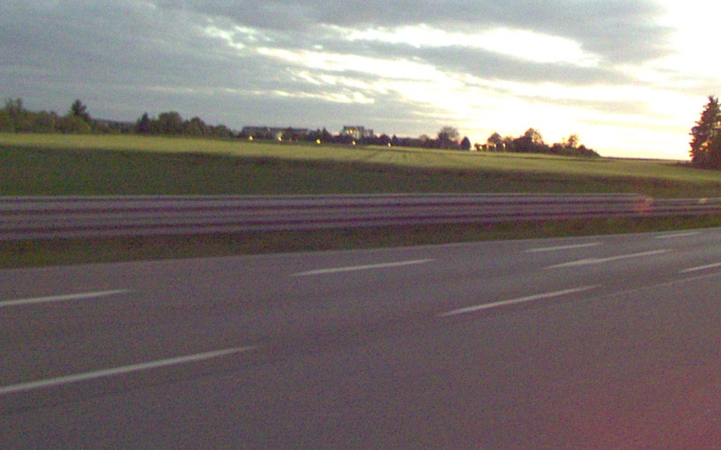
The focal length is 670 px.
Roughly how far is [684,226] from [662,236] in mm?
5369

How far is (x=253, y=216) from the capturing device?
14484 millimetres

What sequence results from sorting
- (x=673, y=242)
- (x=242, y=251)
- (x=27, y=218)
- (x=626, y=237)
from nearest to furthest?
(x=27, y=218) → (x=242, y=251) → (x=673, y=242) → (x=626, y=237)

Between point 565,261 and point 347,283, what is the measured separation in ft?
15.5

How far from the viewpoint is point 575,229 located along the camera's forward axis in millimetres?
20098

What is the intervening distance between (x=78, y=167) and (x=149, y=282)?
27.4 m

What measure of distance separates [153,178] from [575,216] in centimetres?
1795

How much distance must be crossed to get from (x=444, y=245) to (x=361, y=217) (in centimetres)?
206

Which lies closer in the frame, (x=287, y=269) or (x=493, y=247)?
(x=287, y=269)

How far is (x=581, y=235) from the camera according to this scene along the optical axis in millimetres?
18483

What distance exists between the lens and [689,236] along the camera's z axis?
60.0 ft

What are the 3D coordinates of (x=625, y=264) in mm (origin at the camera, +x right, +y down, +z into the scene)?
(4793, 685, 12086)

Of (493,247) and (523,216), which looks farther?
(523,216)

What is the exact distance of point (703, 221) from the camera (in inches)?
923

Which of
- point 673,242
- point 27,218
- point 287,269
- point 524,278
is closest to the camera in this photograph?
point 524,278

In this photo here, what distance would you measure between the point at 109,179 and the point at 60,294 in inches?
779

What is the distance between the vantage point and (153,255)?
1326 centimetres

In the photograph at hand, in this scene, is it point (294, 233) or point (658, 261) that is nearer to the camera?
point (658, 261)

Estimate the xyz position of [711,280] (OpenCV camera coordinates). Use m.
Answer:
(5.35, 0.80, 10.14)

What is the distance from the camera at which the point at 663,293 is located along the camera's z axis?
9.03 meters

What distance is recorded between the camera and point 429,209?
17.0 meters

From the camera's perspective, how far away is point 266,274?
10555 mm

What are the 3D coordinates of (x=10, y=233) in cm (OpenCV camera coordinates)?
(-624, 13, 1211)
